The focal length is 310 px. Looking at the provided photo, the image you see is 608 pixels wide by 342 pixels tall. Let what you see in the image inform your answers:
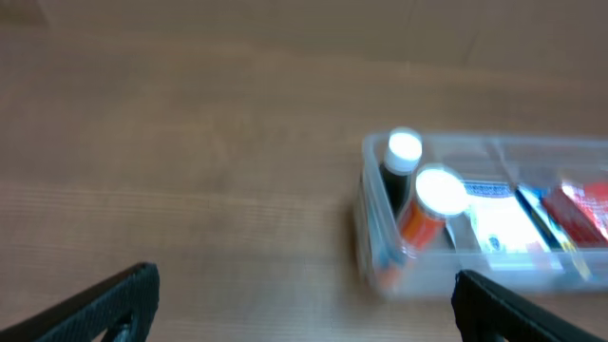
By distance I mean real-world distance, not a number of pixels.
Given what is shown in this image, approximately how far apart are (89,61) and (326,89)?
0.393 metres

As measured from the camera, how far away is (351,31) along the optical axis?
0.583m

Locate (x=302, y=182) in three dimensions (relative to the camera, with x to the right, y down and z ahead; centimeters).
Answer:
(-0.3, 1.3, 37.4)

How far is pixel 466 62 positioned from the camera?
2.073 feet

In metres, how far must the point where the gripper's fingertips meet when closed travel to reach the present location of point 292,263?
0.214

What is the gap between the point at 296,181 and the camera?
1.227 feet

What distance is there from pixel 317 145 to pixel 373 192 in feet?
0.591

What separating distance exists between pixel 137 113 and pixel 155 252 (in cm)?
22.6

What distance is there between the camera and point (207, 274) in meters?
0.286

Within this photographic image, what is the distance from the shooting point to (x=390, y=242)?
0.226 m

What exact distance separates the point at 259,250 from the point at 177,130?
0.693 ft

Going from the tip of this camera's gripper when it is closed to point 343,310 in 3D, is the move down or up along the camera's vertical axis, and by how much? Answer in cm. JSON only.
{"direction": "down", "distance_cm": 9.1}

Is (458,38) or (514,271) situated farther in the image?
(458,38)

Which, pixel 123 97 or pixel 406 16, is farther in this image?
pixel 406 16

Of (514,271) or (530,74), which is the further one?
(530,74)

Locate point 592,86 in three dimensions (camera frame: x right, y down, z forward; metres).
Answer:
(0.597, -0.177, 0.635)

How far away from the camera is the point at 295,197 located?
1.174ft

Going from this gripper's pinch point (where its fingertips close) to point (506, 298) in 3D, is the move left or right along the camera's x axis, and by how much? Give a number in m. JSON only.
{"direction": "right", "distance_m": 0.049}

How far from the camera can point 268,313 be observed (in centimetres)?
26.8

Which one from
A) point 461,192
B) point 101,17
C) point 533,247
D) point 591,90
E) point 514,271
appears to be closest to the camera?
point 461,192

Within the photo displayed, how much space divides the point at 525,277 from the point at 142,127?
1.503ft

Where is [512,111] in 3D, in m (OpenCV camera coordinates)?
(0.365, -0.106, 0.537)

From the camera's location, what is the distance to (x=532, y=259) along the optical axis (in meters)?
0.227

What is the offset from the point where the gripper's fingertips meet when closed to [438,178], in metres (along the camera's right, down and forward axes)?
(0.090, -0.030, 0.109)

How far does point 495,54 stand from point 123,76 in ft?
2.275

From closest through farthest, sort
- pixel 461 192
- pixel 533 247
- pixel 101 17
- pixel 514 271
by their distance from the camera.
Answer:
pixel 461 192
pixel 514 271
pixel 533 247
pixel 101 17

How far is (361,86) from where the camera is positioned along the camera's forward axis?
53.8cm
